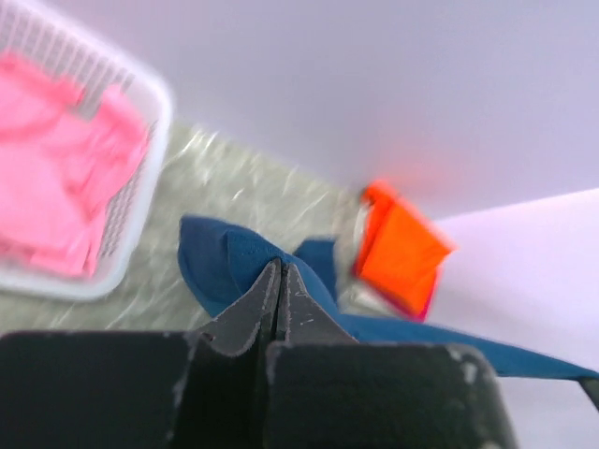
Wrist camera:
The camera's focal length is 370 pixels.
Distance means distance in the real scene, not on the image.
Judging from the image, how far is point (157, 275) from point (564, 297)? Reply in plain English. Measured in 3D, the distance from point (157, 275) to point (564, 297) is 816 millimetres.
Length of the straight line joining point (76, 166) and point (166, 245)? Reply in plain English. The 3D distance between point (76, 166) and point (166, 245) comes to 149 millimetres.
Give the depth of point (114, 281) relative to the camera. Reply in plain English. The distance between the camera and point (114, 281) comes out to 357 millimetres.
